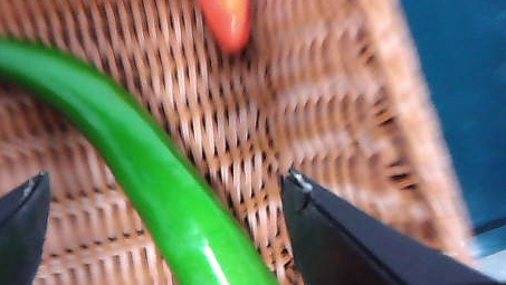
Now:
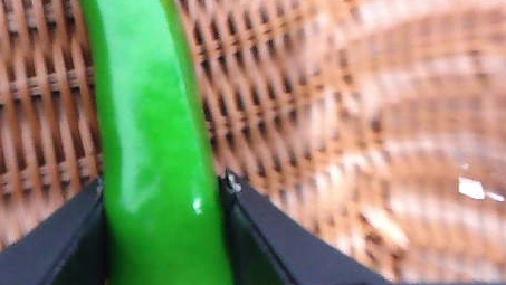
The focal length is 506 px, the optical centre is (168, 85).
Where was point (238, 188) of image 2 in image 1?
on the gripper
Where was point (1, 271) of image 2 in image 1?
on the gripper
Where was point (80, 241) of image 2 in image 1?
on the gripper
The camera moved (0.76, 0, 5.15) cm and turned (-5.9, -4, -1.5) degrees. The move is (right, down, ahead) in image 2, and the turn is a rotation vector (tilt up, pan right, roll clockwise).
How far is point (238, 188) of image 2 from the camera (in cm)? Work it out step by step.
Match in image 1: it moves with the camera, so can't triangulate
Depth ≈ 11.8 cm
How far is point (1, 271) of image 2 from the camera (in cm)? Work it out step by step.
Match in image 1: it moves with the camera, so can't triangulate
Depth ≈ 8.3 cm
